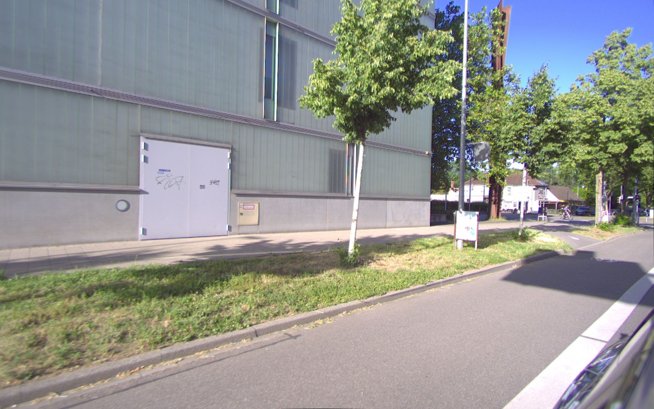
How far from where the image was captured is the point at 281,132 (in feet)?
39.8

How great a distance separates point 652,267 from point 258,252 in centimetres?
985

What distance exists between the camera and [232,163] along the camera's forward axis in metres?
10.9

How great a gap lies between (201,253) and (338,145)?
7836 millimetres

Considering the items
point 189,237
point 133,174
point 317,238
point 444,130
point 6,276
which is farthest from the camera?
point 444,130

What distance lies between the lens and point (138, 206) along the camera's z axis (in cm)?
911

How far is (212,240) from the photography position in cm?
935

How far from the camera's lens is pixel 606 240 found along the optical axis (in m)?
15.7

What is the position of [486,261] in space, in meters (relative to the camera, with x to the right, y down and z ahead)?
(4.04, 1.45, 8.31)

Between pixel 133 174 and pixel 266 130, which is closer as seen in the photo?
pixel 133 174

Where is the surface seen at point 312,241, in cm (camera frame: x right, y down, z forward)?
(-31, 118, 1010)

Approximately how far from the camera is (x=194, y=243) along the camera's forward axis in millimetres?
8759

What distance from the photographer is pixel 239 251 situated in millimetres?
8112

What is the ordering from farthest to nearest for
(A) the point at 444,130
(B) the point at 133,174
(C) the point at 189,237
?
(A) the point at 444,130, (C) the point at 189,237, (B) the point at 133,174

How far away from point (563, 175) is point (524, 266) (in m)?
65.2

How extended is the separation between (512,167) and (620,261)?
16.4 metres

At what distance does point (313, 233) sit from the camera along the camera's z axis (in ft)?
39.1

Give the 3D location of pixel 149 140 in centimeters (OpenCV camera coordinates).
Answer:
(-473, -157, 925)

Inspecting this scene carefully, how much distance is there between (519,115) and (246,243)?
1199 centimetres

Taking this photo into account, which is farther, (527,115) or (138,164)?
(527,115)

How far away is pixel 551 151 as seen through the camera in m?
13.7

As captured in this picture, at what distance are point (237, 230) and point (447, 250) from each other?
6.50m

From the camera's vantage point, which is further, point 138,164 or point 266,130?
point 266,130
